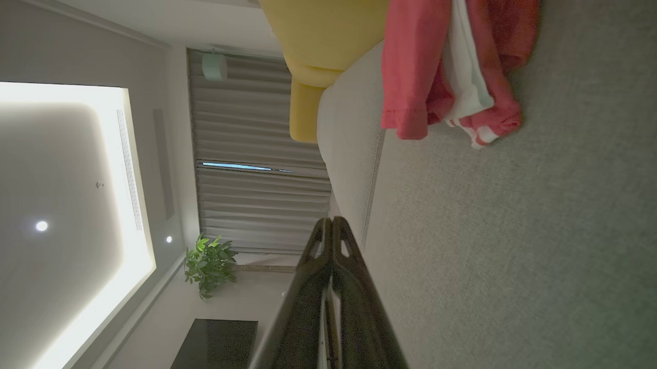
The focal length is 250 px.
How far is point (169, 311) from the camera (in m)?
2.988
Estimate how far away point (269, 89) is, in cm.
339.0
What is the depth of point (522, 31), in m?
0.131
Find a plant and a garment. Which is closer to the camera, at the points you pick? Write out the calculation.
Plant: pixel (207, 263), depth ≈ 326.7 cm
Garment: pixel (451, 66), depth ≈ 15.5 cm
Depths: 15.5 < 326.7
Answer: garment
